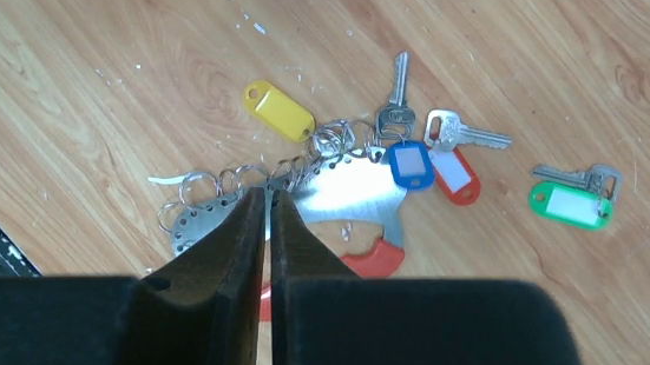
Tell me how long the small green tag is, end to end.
4.9 cm.
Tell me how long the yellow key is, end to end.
4.8 cm.
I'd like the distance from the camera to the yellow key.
28.1 cm.
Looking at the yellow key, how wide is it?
2.2 cm.
